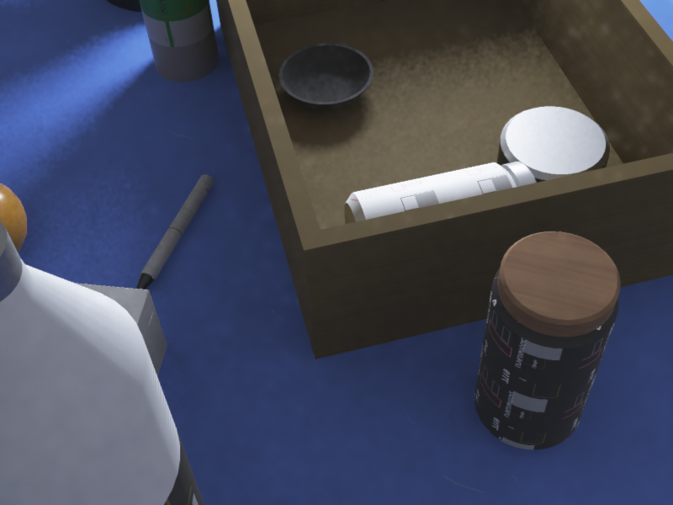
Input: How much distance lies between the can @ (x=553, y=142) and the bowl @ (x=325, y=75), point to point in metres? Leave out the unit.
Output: 0.223
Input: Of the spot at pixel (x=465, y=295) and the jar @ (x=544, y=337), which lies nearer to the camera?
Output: jar @ (x=544, y=337)
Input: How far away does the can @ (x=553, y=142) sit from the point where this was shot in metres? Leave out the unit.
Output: 0.694
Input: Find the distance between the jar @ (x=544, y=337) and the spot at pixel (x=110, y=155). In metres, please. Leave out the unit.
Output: 0.436
